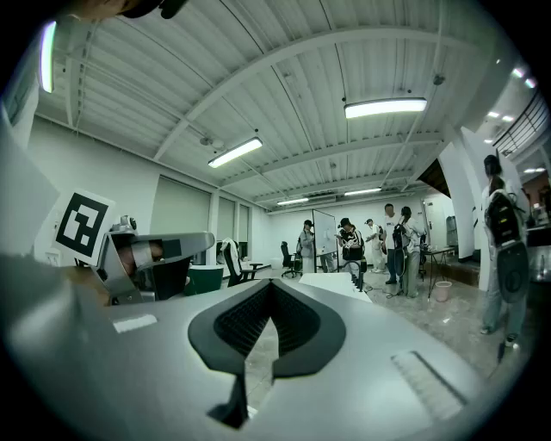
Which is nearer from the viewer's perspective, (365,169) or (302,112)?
(302,112)

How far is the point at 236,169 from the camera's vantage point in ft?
9.883

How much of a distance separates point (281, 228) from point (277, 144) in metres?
3.667

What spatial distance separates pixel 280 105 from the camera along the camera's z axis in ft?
4.780

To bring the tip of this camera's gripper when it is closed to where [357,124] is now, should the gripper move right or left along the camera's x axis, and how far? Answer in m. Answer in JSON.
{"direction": "right", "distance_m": 1.373}

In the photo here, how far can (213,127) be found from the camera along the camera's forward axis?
1722 mm

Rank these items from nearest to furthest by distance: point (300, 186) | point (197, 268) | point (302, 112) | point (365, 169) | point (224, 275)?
1. point (302, 112)
2. point (197, 268)
3. point (365, 169)
4. point (224, 275)
5. point (300, 186)

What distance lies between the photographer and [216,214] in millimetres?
3561

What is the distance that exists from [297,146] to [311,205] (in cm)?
295.1

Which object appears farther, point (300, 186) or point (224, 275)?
point (300, 186)

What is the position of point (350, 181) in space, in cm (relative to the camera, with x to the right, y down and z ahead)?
(227.7, -105.8, 346.1)

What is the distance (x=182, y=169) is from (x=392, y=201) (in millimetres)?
6727

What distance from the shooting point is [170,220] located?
8.456 feet

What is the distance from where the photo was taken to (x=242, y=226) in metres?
4.769

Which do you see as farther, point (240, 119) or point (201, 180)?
point (201, 180)

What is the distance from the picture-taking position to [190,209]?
9.995 feet

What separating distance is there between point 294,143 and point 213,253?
11.089ft

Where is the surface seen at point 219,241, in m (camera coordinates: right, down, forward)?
(-1.635, 0.746, 3.726)

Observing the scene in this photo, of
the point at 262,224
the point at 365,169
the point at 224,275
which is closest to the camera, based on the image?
the point at 365,169

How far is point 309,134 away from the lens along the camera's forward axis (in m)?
1.994

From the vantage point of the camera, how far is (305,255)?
8.788 ft

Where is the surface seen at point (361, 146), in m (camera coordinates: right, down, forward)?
(1.590, -1.281, 1.945)

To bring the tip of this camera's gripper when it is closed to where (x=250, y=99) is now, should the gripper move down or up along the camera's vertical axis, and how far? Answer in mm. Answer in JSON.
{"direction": "up", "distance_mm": 1592}

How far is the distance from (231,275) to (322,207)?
4.272 m

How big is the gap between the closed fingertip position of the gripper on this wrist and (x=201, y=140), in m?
2.125

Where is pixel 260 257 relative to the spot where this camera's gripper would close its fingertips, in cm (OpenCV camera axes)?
(-54.3, 160.3, 498.1)

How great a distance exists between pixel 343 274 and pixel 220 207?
3660 mm
